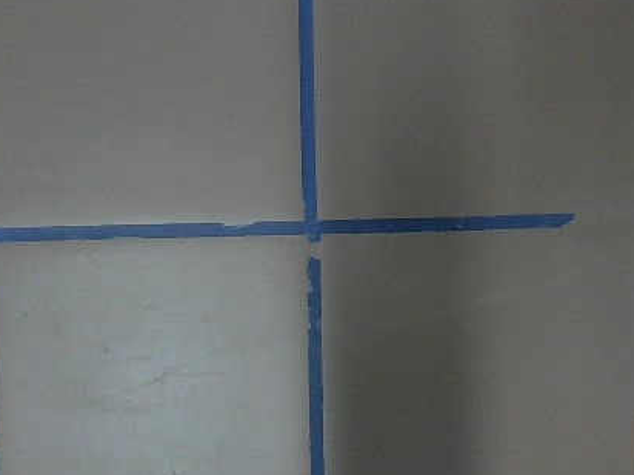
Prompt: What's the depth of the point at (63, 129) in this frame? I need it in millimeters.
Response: Somewhere near 499 millimeters.

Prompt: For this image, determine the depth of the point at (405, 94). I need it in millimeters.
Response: 507 millimeters from the camera.

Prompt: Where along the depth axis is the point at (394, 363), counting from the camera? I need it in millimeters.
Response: Roughly 518 millimeters from the viewpoint.

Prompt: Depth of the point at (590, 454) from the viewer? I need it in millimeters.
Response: Roughly 528 millimeters from the viewpoint.

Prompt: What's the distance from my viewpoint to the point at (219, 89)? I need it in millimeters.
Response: Estimated at 502 millimeters.

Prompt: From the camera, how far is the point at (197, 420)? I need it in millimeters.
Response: Somewhere near 515 millimeters.

